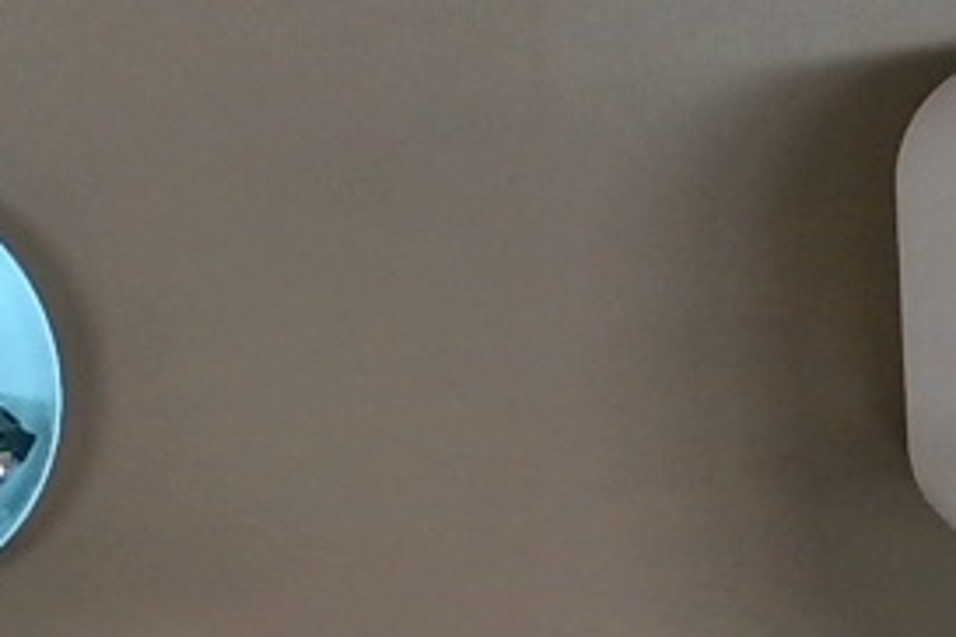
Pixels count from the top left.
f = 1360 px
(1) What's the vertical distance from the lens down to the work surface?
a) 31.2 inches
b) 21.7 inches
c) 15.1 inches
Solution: b
